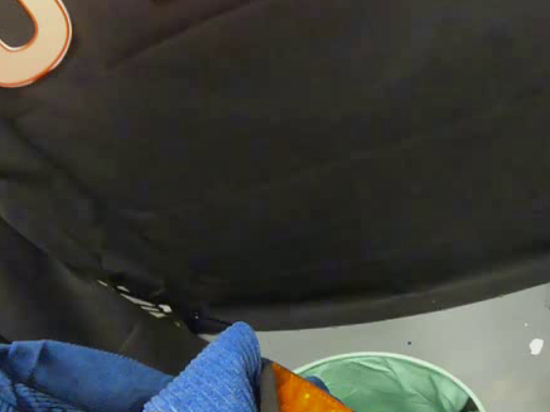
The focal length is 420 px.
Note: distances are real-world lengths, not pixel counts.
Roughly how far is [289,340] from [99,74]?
102.8 cm

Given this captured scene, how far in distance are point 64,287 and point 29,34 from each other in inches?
28.16

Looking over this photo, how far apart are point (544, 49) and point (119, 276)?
1.18 m

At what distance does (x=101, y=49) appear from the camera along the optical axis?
61.0 cm

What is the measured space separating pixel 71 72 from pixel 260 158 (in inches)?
16.11

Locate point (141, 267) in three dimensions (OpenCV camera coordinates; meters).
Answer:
(-0.364, 0.196, 1.065)

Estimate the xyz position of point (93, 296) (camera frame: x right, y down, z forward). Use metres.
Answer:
(-0.486, 0.285, 0.998)

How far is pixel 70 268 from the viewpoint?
0.95m

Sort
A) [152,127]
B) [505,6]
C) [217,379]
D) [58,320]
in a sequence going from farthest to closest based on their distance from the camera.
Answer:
[58,320]
[152,127]
[505,6]
[217,379]

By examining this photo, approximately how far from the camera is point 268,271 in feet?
3.40

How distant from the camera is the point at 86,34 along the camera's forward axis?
58.5 cm

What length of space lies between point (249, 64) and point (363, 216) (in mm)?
443

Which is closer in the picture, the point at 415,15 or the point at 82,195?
the point at 415,15

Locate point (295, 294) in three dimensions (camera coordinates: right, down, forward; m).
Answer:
(0.061, 0.278, 1.104)

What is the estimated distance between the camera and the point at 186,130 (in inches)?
29.07

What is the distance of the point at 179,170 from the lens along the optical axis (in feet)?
2.65

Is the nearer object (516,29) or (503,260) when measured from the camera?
(516,29)

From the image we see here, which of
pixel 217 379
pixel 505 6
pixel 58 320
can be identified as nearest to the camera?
pixel 217 379

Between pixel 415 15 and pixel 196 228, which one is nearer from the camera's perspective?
pixel 415 15

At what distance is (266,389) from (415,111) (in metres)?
0.68

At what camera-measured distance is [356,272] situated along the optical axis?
1.02 metres

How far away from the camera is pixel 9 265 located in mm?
804

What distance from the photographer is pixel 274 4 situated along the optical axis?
0.56 metres
